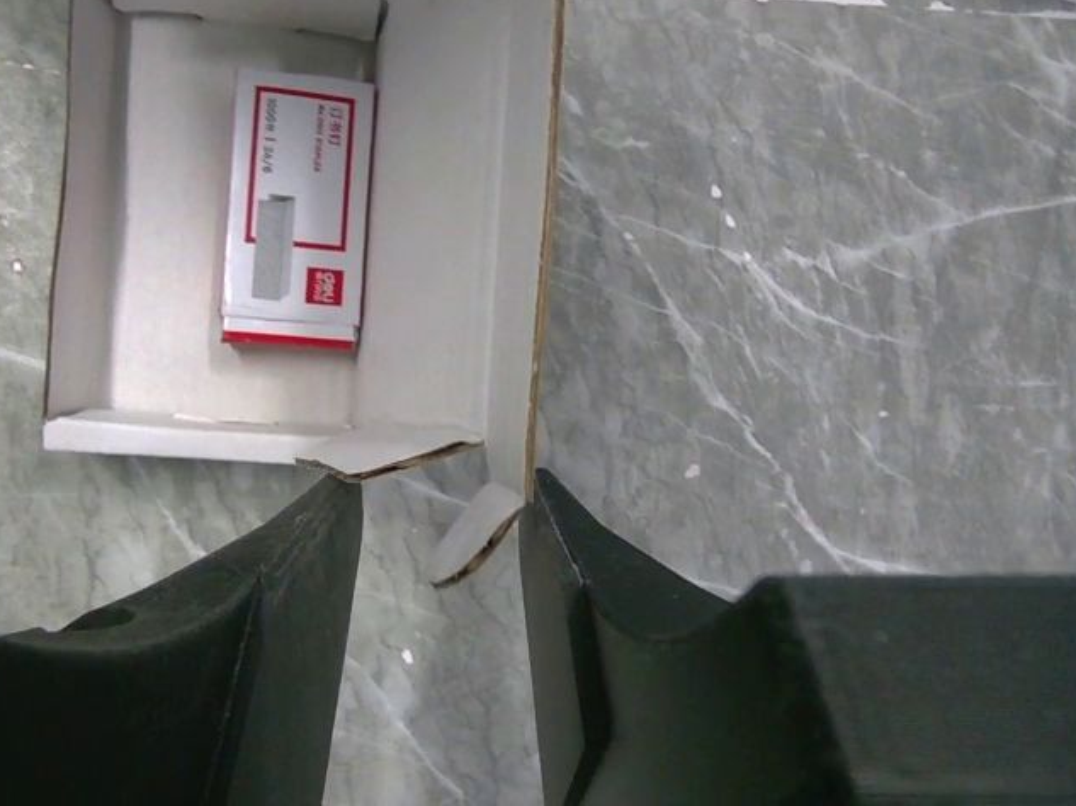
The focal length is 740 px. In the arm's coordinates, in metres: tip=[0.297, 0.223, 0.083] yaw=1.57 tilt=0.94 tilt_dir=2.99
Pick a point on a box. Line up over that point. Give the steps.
Box: pixel (303, 113)
Spot straight below the gripper: (400, 468)
Offset right in the picture ~ -0.030 m
Offset up in the picture ~ 0.100 m
Picture right, in the arm's axes = (cos(yaw), sin(yaw)) = (cos(1.57), sin(1.57)) = (0.001, 1.000)
Picture up, in the arm's axes = (-sin(yaw), cos(yaw)) = (-1.000, 0.001)
Move = offset right * picture right + offset up * picture up = -0.030 * (0.001, 1.000) + 0.100 * (-1.000, 0.001) = (-0.100, -0.030) m
New position = tip + move = (0.297, 0.223) + (-0.100, -0.030) = (0.197, 0.193) m
Distance to move = sqrt((-0.100)**2 + (-0.030)**2) = 0.104 m
Lined up before moving (within 0.02 m)? 0.104 >= 0.02, so no
